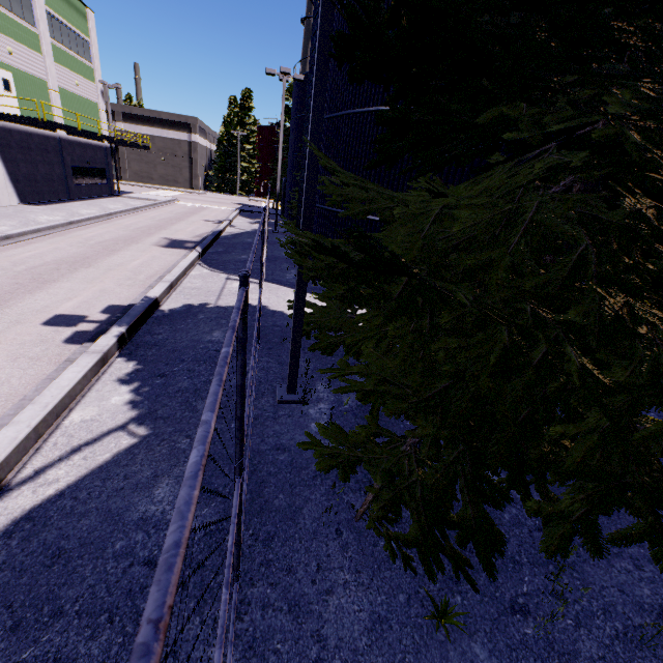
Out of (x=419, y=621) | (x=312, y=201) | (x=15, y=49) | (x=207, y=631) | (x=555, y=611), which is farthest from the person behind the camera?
(x=15, y=49)

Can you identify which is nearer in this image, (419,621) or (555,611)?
(419,621)

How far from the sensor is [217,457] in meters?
4.73

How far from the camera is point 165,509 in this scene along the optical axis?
3.92 meters

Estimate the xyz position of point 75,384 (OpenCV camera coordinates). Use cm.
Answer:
(-434, 90, 561)

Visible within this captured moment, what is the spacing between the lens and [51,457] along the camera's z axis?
4754mm

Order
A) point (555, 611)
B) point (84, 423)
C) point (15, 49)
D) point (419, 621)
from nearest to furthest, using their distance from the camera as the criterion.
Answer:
point (419, 621)
point (555, 611)
point (84, 423)
point (15, 49)

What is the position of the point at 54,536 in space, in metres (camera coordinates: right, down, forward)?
(-3.02, 2.23, 3.61)

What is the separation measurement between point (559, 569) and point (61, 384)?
7.37 meters

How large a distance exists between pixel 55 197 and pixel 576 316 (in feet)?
113

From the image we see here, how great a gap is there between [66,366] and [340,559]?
20.1 feet

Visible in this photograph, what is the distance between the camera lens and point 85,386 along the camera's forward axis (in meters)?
5.95

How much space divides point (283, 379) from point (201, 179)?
63.9 m

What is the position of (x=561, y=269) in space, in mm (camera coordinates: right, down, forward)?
(2511, -671, 3611)

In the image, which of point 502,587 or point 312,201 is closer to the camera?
point 502,587

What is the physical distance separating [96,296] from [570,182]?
37.6 feet

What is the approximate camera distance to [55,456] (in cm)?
478

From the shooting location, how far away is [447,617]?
3.24 metres

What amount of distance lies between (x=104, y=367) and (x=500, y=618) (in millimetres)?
7375

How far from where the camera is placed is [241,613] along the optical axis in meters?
3.09

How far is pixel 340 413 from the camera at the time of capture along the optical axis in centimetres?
601

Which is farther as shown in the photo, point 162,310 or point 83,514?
point 162,310

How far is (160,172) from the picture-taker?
55.2 meters
